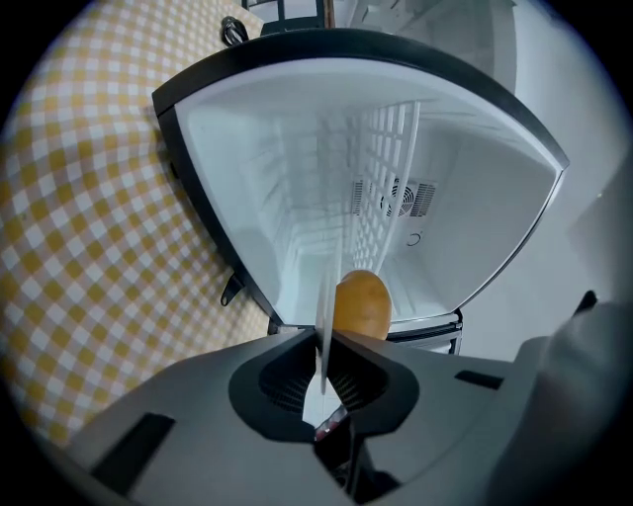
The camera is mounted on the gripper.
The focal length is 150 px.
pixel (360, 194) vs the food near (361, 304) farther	pixel (360, 194)
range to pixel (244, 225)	0.161 metres
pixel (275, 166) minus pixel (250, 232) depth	0.066 metres
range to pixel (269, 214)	0.231 metres
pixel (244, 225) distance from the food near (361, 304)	0.151 metres
